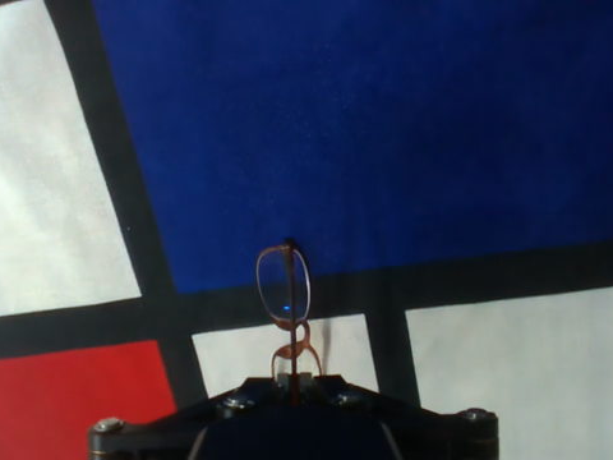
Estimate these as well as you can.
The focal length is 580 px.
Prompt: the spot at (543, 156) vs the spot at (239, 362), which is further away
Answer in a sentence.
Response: The more distant is the spot at (239, 362).

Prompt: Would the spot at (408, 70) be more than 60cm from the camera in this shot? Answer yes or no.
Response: no

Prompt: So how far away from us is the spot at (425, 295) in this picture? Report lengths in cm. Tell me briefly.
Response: Somewhere near 29.7cm.

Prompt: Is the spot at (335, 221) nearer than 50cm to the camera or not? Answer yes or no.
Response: yes

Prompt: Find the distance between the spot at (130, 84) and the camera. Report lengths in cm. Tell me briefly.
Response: About 27.8cm from the camera.

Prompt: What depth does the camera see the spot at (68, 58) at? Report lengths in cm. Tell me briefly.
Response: Looks like 27.6cm.

